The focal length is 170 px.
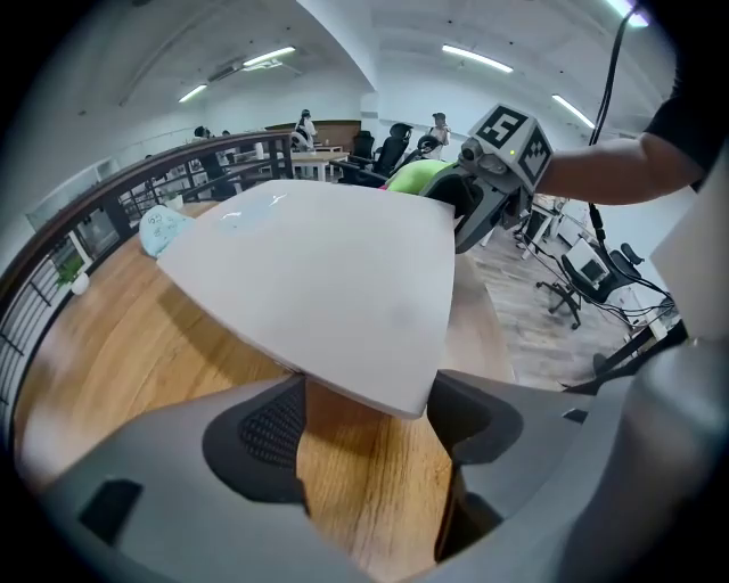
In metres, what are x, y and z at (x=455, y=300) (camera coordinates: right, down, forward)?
(0.119, 0.014, 0.216)

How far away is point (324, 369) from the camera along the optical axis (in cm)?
7.9

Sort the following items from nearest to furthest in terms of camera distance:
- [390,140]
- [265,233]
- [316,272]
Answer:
1. [316,272]
2. [265,233]
3. [390,140]

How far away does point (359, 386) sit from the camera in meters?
0.075

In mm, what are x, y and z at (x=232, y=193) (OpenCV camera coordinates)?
(-1615, -1170, 1617)

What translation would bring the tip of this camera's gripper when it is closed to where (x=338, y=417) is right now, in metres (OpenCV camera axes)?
(-0.029, 0.046, 0.005)

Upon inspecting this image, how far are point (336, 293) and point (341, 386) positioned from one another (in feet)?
0.174

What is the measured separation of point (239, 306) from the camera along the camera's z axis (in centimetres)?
9.7

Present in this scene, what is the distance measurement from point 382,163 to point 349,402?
197.0 centimetres

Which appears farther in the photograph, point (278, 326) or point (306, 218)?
point (306, 218)

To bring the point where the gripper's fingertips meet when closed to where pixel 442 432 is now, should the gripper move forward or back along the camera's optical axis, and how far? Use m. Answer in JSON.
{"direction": "back", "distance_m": 0.042}

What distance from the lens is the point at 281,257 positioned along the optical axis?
118 millimetres

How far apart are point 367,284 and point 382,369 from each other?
0.170 feet

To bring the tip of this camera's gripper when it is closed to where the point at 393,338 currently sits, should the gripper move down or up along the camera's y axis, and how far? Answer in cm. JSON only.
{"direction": "up", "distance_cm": 2.7}

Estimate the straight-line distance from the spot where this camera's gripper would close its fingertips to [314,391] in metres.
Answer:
0.061

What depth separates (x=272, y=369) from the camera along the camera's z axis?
134 millimetres

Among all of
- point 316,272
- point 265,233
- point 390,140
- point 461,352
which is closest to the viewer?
point 316,272

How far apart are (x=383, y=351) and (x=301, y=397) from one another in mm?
48

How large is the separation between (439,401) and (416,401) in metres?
0.013

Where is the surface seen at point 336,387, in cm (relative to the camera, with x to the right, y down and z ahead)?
(-1.5, 4.8, 7.7)

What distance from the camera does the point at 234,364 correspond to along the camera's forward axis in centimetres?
13.0

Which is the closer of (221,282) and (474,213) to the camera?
(221,282)

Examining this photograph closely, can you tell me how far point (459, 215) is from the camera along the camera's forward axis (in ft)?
0.779

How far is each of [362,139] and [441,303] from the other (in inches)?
192.95

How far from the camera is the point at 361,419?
0.115 meters

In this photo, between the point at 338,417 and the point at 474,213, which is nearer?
the point at 338,417

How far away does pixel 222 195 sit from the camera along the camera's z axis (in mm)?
1622
